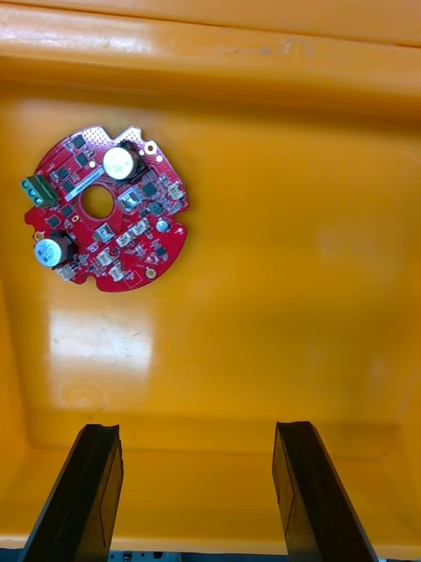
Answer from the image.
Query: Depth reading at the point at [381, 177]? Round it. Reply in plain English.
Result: The depth of the point at [381, 177] is 20 cm.
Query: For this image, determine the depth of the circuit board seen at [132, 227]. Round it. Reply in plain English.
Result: From the lens, the circuit board seen at [132, 227] is about 19 cm away.
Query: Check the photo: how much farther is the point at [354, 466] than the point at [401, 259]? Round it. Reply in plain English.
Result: The front-to-back separation from the point at [401, 259] back to the point at [354, 466] is 7 cm.
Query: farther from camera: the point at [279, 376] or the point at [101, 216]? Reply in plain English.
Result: Of the point at [279, 376] and the point at [101, 216], the more distant from the viewpoint is the point at [279, 376].
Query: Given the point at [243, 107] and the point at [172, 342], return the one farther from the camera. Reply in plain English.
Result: Given the point at [243, 107] and the point at [172, 342], the farther one from the lens is the point at [172, 342].
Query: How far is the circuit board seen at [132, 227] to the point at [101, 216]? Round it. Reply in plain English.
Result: The circuit board seen at [132, 227] and the point at [101, 216] sit about 2 cm from each other.
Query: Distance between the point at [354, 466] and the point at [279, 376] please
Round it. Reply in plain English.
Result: Taking depth into account, the point at [354, 466] and the point at [279, 376] are 12 cm apart.
